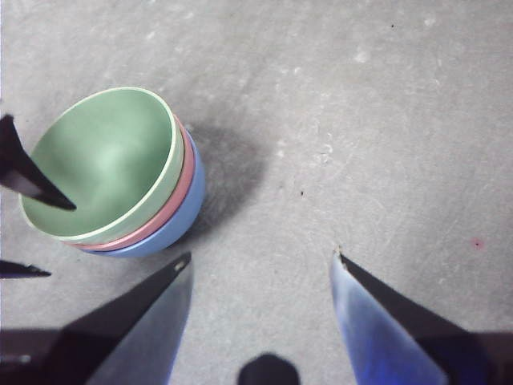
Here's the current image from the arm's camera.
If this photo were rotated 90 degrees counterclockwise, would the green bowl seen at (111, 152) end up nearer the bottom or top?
bottom
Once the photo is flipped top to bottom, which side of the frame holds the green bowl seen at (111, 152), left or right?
left
